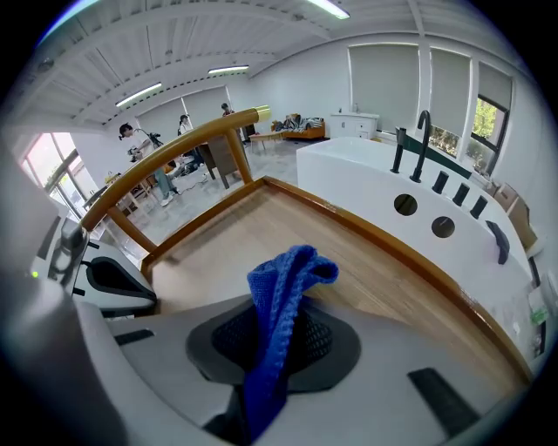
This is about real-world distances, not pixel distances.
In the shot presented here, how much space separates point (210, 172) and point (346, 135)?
10.034 ft

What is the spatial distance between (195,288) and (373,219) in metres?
0.81

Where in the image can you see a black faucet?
(424, 147)

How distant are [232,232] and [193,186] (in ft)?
9.24

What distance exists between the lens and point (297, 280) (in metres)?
0.08

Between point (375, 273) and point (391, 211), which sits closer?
point (375, 273)

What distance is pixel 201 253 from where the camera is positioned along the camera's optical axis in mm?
173

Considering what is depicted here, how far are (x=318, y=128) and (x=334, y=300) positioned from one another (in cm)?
417.0

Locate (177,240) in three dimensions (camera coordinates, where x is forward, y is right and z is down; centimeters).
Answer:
(20.4, -17.5, 1.8)

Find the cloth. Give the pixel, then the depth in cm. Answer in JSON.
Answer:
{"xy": [282, 292], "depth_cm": 7.6}

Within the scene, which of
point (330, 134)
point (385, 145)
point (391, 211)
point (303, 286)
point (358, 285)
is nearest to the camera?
point (303, 286)

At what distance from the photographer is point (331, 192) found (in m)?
0.77

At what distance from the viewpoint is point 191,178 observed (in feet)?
9.35

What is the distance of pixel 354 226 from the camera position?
13.7 centimetres

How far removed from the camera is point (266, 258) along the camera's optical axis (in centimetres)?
14.7

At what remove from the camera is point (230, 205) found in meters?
0.24

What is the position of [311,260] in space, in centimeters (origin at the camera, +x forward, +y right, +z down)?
(8.5, 2.4, 2.0)

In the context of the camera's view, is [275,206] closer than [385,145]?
Yes

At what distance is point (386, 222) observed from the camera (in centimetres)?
57.3
